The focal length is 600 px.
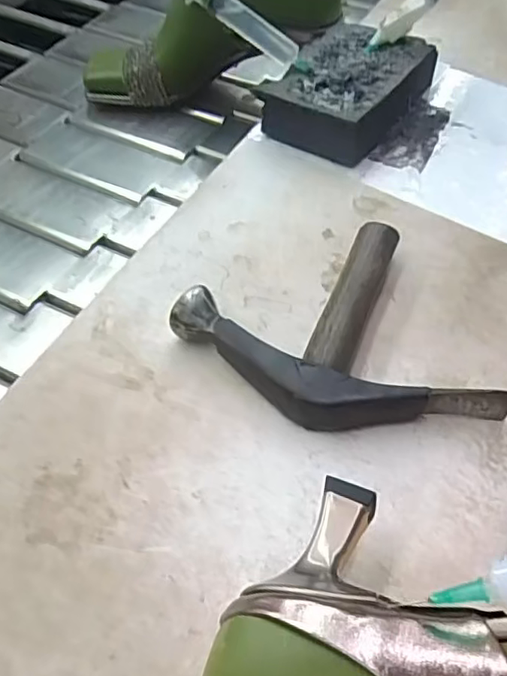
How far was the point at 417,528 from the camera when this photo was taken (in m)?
0.262

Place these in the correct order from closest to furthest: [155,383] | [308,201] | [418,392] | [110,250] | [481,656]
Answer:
[481,656], [418,392], [155,383], [308,201], [110,250]

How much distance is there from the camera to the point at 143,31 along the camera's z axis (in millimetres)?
678

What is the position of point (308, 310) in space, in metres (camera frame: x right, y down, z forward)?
(0.032, -0.015, 0.341)

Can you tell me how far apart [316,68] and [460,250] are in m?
0.173

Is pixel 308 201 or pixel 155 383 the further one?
pixel 308 201

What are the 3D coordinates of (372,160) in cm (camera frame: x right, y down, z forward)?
(8.4, -12.3, 42.5)

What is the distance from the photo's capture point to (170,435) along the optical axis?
293mm

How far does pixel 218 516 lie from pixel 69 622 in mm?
73

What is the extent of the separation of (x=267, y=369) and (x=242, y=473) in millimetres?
50

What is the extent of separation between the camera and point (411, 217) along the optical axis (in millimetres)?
388

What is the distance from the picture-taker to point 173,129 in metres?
0.554

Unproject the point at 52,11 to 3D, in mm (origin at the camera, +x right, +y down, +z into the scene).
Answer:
(-232, -377, 735)

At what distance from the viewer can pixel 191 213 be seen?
395 millimetres

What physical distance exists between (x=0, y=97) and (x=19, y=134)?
69mm

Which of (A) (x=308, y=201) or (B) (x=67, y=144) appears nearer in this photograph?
(A) (x=308, y=201)

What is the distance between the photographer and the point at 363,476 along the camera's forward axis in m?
0.277

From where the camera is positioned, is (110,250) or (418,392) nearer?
(418,392)

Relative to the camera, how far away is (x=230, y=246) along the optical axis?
374mm

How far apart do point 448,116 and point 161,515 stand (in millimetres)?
361

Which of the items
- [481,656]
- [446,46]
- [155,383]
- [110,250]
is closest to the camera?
[481,656]

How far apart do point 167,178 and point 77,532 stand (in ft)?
1.072

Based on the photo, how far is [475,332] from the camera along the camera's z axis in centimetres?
33.1
